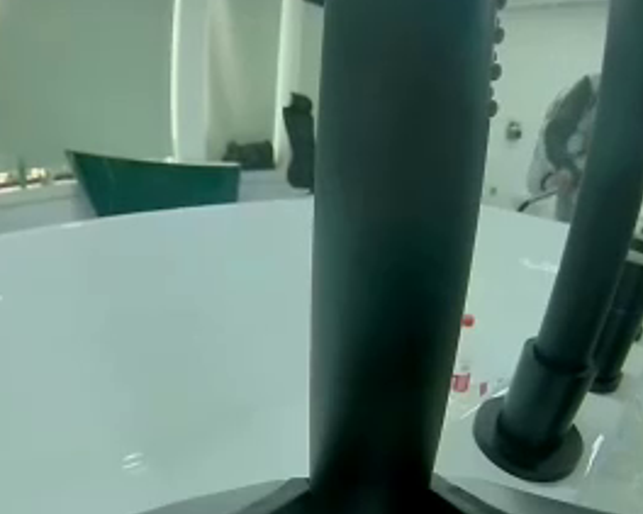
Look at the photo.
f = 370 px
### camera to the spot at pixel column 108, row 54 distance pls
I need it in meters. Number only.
2.602

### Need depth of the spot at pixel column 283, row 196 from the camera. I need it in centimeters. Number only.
376.3

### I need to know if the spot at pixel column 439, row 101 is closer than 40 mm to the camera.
no

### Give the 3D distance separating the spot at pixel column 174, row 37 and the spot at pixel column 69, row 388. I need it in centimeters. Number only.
320.9

